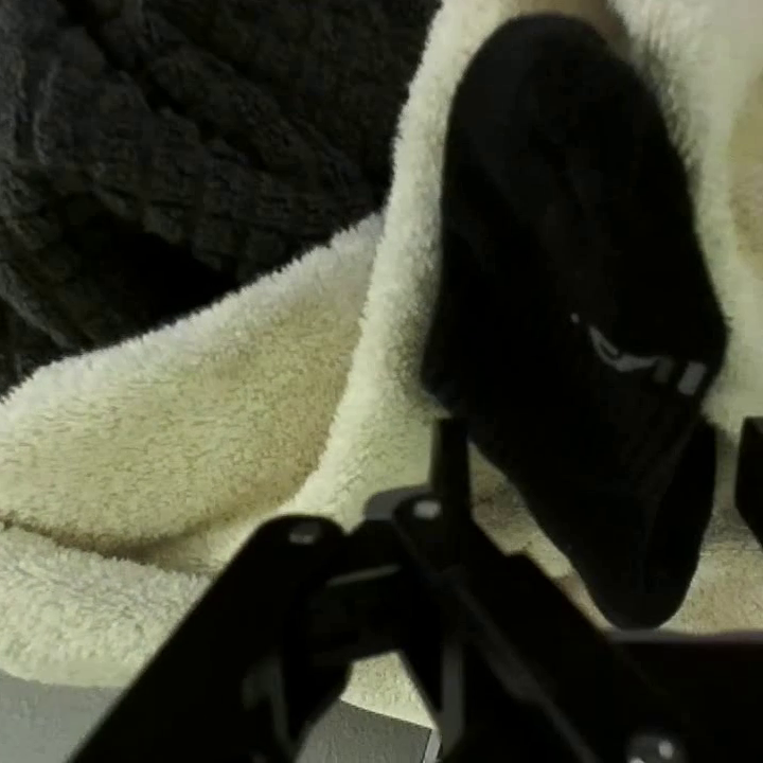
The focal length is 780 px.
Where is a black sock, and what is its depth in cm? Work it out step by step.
Pixel: (574, 340)
Edges: (435, 309), (725, 332)
Size in pixels = √((725 − 435)² + (332 − 309)²) = 291 px
Real size ≈ 6.7 cm
Depth = focal length × real size / size in pixels = 780 × 6.7 / 291 = 18.0 cm
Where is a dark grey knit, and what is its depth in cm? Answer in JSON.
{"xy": [75, 157], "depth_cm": 19.3}
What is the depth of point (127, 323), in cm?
23.5
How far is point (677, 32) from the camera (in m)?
0.151
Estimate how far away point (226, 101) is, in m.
0.210
